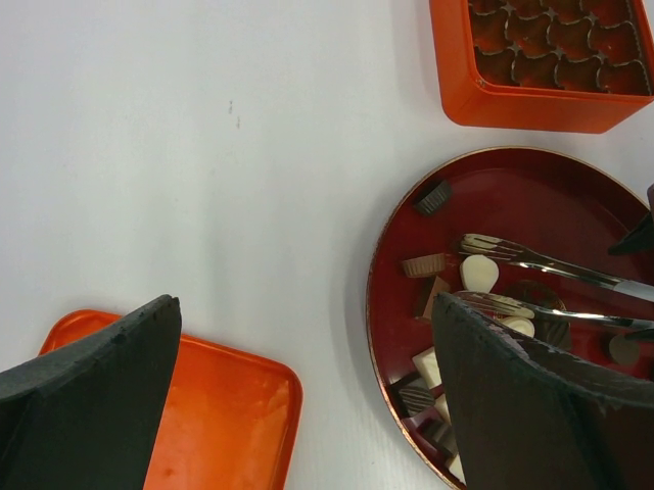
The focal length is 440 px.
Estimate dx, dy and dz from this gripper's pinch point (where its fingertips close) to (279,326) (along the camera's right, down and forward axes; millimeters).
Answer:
(-29, 44, 191)

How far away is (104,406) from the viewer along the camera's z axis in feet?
0.300

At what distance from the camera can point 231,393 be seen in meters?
0.317

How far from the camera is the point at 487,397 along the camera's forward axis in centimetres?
10.3

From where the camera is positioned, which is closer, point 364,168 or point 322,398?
point 322,398

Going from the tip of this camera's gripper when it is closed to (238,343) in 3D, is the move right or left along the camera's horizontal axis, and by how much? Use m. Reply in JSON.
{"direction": "left", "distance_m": 0.059}

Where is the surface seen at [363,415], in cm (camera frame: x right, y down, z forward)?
(2.7, 12.9, 33.4)

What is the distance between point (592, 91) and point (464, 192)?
153mm

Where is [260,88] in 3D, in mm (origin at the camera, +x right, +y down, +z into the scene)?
(-60, -140, 392)

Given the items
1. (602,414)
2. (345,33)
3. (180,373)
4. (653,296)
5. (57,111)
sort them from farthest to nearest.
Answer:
(345,33), (653,296), (57,111), (180,373), (602,414)

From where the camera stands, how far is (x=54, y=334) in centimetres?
30.3

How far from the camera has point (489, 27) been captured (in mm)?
405

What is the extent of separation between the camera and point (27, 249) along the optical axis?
0.320m

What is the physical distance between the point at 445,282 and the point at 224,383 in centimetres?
18.8

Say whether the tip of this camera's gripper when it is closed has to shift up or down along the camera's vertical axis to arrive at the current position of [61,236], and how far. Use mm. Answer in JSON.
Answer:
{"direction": "up", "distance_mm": 26}

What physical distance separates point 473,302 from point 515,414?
0.925 ft

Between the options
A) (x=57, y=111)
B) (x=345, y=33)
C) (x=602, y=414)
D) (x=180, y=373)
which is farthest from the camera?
(x=345, y=33)

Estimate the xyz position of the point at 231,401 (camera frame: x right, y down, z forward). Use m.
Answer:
(-0.069, 0.113, 0.315)

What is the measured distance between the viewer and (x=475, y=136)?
1.379 ft

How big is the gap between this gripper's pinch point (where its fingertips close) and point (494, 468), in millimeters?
74

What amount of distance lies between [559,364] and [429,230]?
29.8 centimetres

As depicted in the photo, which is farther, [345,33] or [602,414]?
[345,33]

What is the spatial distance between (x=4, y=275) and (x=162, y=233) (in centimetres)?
11.6

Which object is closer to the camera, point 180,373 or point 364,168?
point 180,373

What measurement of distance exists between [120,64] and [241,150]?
0.428ft

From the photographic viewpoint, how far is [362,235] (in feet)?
1.222

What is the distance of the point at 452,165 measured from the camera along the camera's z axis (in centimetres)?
37.9
